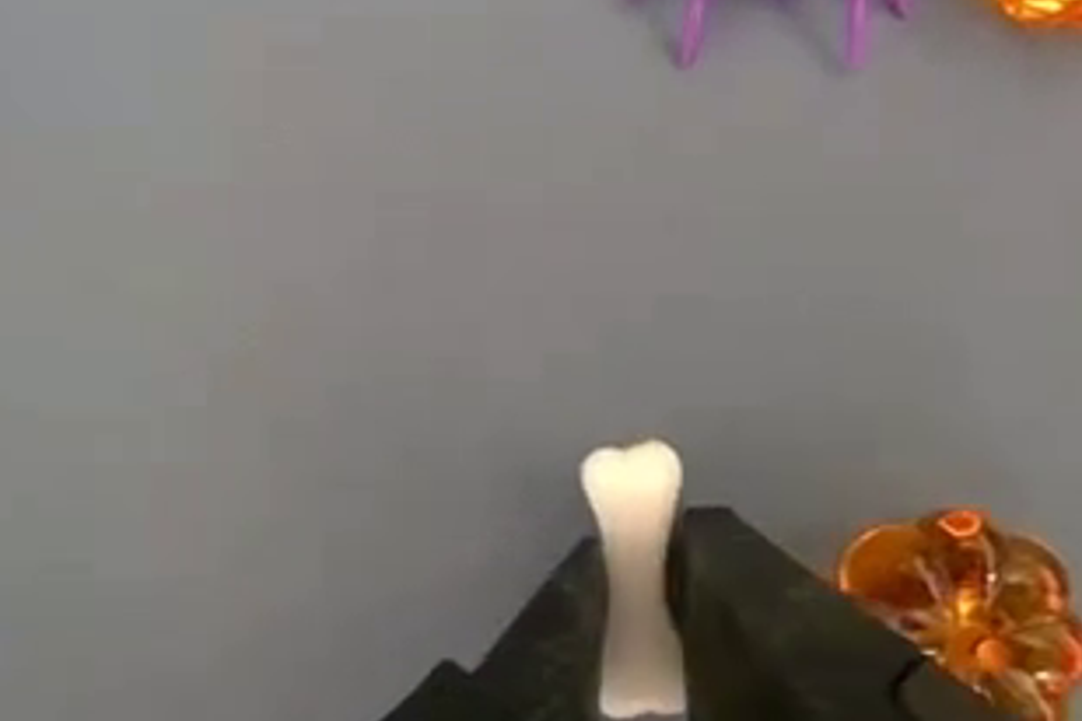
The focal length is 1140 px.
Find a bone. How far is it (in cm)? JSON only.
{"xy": [632, 575], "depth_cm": 9.8}
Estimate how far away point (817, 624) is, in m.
0.081
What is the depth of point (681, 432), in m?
0.100
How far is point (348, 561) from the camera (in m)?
0.100
